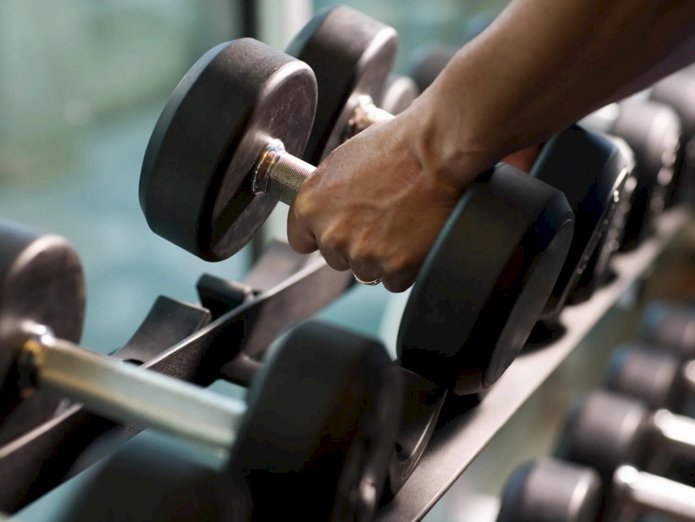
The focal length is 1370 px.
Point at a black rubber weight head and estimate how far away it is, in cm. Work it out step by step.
Pixel: (485, 281)
Endpoints: (433, 380), (537, 180)
Apparent size = √((537 - 433)² + (380 - 180)²) = 225 px
Real size ≈ 14.5 cm
Distance = focal length · real size / apparent size = 1370 · 14.5 / 225 = 88.3 cm
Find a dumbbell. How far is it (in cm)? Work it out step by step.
Pixel: (251, 159)
Endpoints: (164, 111), (539, 309)
Apparent size = √((539 - 164)² + (309 - 111)²) = 424 px
Real size ≈ 28.6 cm
Distance = focal length · real size / apparent size = 1370 · 28.6 / 424 = 92.4 cm
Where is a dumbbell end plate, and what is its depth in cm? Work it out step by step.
Pixel: (223, 145)
Endpoints: (175, 243), (273, 49)
Apparent size = √((273 - 175)² + (243 - 49)²) = 217 px
Real size ≈ 14.9 cm
Distance = focal length · real size / apparent size = 1370 · 14.9 / 217 = 94.1 cm
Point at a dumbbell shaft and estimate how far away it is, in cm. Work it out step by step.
Pixel: (131, 391)
Endpoints: (22, 354), (235, 428)
Apparent size = √((235 - 22)² + (428 - 354)²) = 225 px
Real size ≈ 13.5 cm
Distance = focal length · real size / apparent size = 1370 · 13.5 / 225 = 82.2 cm
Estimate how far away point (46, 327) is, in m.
0.897
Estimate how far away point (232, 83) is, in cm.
92.7
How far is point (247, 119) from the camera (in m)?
0.927
